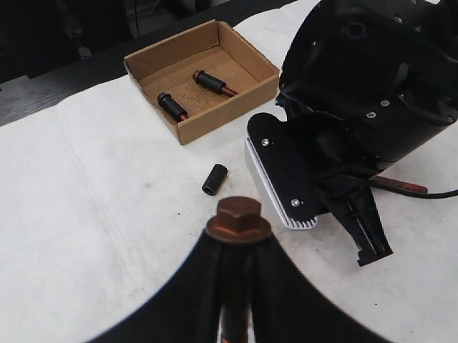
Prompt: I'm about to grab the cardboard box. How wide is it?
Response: The cardboard box: about 164 mm.

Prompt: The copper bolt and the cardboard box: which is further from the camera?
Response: The cardboard box is the more distant one.

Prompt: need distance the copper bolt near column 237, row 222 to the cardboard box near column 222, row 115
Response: I get 346 mm.

